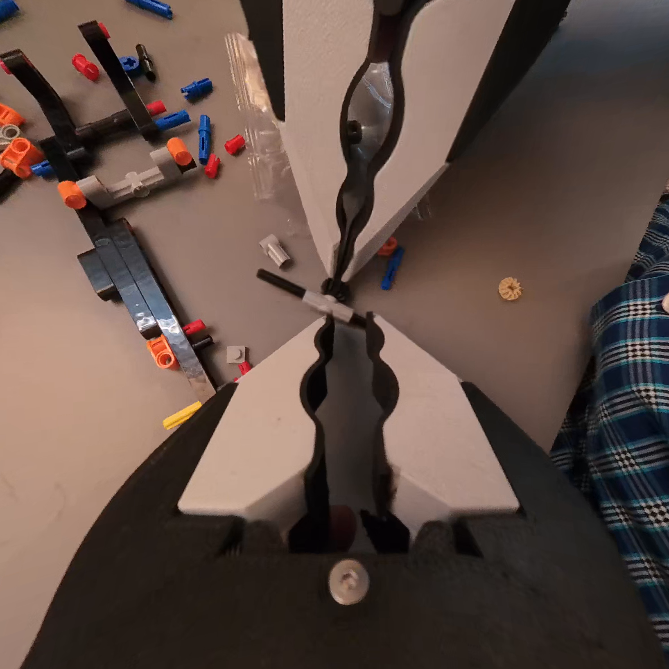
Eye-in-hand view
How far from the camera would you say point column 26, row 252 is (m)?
0.155 metres
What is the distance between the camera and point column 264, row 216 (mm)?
171 millimetres
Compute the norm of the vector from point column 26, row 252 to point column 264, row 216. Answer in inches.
4.1 inches
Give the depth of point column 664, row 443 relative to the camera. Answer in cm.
11.4 centimetres
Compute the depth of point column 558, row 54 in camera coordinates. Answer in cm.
21.5 centimetres
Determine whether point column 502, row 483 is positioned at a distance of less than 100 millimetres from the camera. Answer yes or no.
yes
